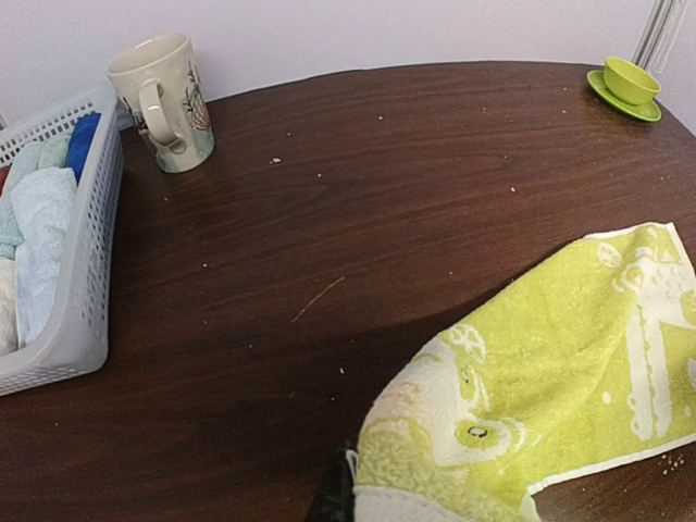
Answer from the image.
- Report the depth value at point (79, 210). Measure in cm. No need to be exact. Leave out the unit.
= 20
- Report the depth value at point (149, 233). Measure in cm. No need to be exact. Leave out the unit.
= 32
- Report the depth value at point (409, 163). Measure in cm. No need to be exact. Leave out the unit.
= 37
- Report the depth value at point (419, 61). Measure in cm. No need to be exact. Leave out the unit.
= 50
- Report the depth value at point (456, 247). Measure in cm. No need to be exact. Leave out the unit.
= 31
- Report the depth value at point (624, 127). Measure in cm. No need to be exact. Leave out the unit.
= 44
